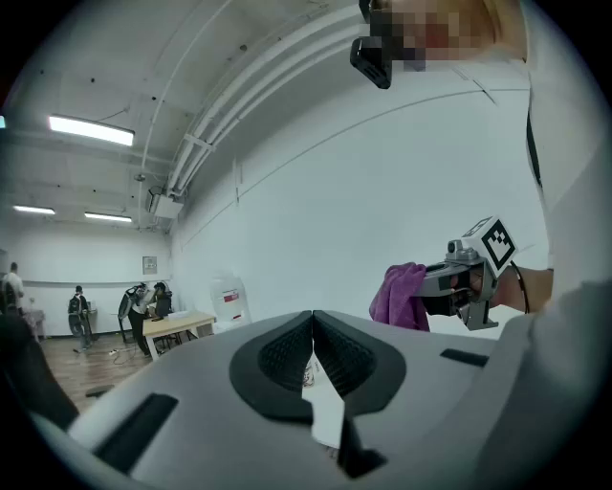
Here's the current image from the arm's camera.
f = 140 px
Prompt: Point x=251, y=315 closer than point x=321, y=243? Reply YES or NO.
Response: NO.

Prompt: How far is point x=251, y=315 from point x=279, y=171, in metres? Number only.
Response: 1.41

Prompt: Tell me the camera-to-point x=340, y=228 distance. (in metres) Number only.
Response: 0.89

